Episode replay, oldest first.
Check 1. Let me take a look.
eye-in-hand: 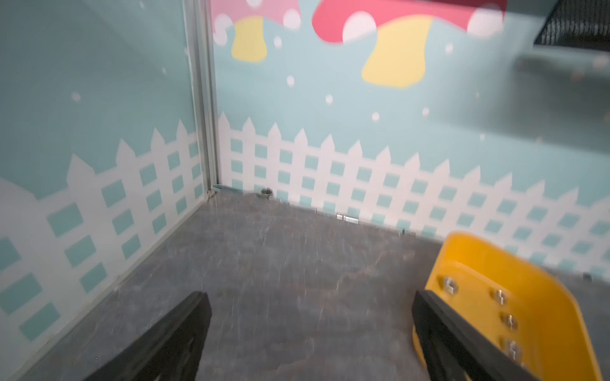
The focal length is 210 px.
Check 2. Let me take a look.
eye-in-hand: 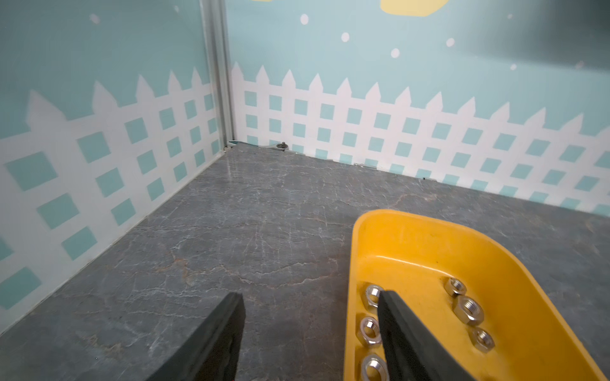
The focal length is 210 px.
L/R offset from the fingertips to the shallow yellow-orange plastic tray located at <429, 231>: right 14.4 cm
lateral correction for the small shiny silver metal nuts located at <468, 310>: right
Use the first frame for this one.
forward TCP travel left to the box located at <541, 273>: 17.2 cm
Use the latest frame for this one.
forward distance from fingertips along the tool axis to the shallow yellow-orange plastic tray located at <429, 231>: 13.9 cm
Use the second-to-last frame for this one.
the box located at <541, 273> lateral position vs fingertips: right 36.3 cm
